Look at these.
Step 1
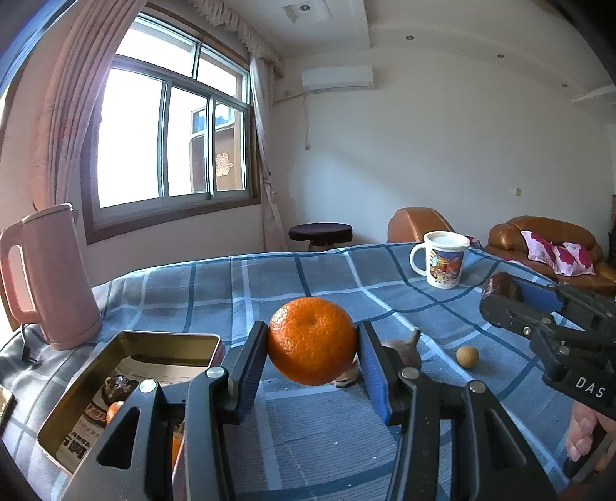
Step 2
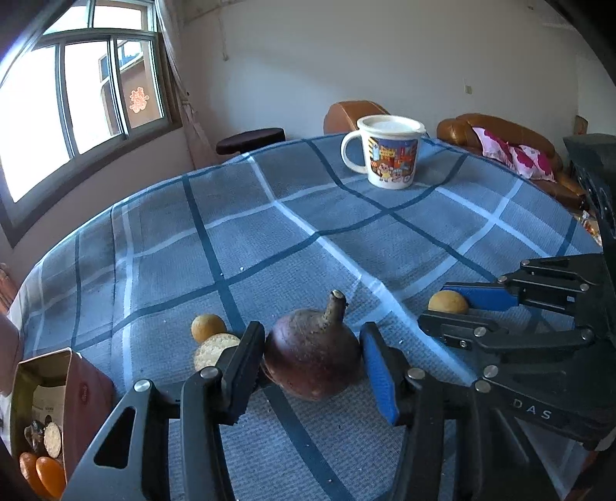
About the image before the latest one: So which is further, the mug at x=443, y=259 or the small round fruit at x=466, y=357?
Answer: the mug
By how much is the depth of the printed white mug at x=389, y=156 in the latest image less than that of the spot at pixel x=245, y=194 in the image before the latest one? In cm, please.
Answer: 200cm
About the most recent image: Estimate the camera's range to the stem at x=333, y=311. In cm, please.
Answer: around 11cm
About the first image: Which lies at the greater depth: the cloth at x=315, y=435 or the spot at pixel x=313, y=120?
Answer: the spot at pixel x=313, y=120
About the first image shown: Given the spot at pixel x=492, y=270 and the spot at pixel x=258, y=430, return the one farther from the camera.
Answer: the spot at pixel x=492, y=270
